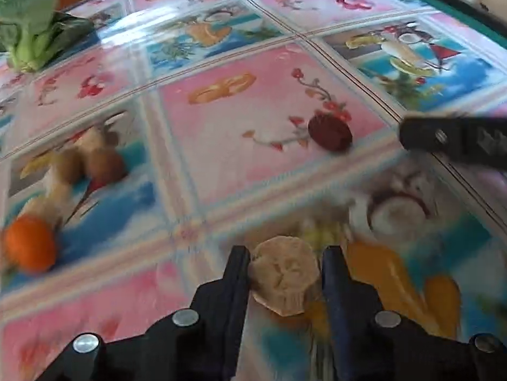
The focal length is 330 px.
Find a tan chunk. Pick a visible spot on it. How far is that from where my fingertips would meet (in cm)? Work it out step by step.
Where the fingertips would meet: at (283, 260), depth ≈ 13.1 cm
Tan chunk: at (284, 277), depth ≈ 10.5 cm
Ahead = object depth - fingertip depth = 10.5 - 13.1 = -2.6 cm
Right of the fingertips ≈ 0.0 cm
Down from the fingertips ≈ -0.1 cm
Straight-line distance = √(ahead² + right² + down²) = √((-2.6)² + 0.0² + (-0.1)²) = 2.6 cm
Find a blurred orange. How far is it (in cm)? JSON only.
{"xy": [30, 242], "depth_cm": 13.0}
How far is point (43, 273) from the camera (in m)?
0.144
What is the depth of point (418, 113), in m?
0.204
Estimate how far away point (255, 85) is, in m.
0.235
